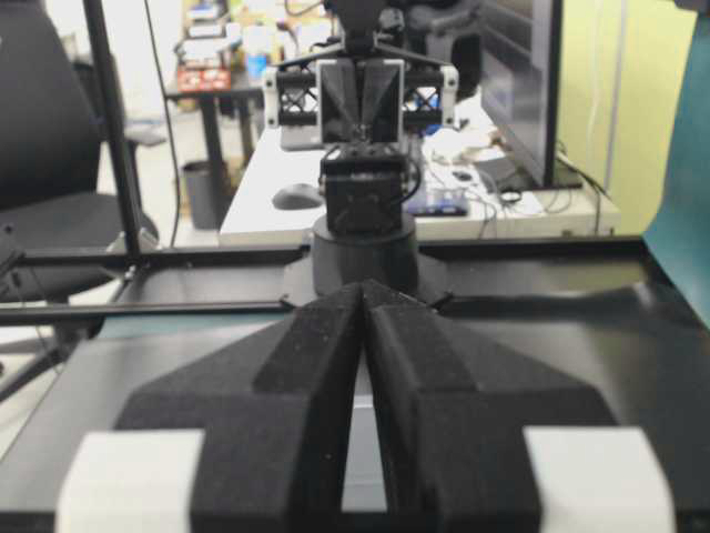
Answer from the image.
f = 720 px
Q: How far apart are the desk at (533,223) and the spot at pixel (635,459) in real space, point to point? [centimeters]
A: approx. 112.8 cm
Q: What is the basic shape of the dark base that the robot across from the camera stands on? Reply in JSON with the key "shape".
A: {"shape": "cylinder"}
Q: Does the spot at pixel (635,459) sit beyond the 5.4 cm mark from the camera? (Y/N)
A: Y
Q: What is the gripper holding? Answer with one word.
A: Nothing
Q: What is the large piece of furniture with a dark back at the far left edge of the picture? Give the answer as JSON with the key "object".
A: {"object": "office chair"}
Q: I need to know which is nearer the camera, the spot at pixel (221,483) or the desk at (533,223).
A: the spot at pixel (221,483)
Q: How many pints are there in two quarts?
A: There are four pints in two quarts.
